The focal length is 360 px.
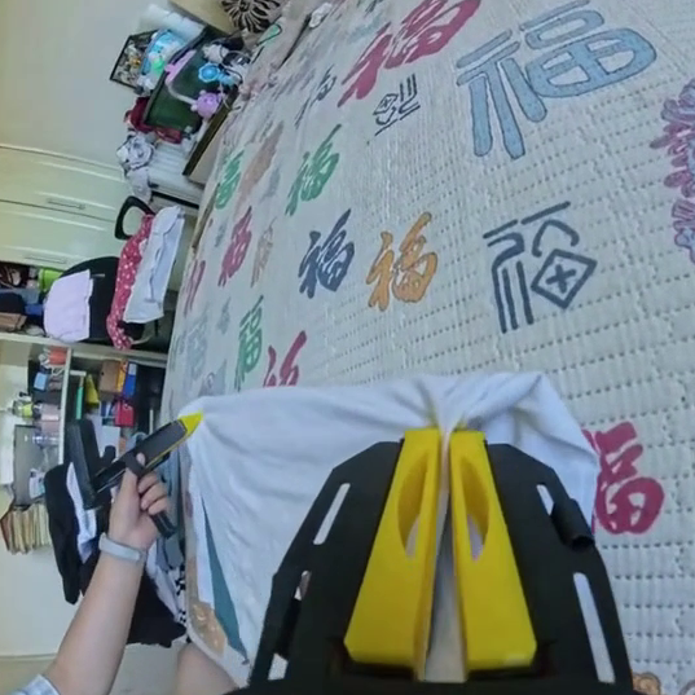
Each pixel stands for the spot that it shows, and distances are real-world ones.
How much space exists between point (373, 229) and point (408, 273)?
59mm

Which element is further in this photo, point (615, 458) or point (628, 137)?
point (628, 137)

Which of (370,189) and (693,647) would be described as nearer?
(693,647)

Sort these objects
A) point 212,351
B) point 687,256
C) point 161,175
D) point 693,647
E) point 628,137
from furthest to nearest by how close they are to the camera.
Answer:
point 161,175 → point 212,351 → point 628,137 → point 687,256 → point 693,647

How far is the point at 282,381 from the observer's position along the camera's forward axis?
31.5cm

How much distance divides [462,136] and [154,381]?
7.206 ft

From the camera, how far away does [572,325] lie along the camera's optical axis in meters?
0.130

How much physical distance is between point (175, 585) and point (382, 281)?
0.648 metres

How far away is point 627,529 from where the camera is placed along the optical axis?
0.297 ft

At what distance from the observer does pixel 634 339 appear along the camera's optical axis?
0.354ft

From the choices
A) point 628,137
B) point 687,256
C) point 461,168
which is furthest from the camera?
point 461,168

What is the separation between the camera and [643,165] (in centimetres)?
11.8

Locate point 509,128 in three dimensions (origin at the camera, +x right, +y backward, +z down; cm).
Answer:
(8.3, -18.4, -13.3)

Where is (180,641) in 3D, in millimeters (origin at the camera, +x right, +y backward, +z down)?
(-344, -498, 490)

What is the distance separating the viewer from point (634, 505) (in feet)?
0.300

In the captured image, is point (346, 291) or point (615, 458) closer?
point (615, 458)

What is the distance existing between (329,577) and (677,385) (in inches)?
5.01

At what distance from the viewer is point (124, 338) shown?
1.357m

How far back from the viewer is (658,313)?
0.103 meters

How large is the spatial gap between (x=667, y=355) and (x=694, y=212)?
63mm

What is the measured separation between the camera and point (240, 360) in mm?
423

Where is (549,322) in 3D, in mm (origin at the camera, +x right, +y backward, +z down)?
(83, -139, -14)

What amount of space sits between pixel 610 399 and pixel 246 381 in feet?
1.140
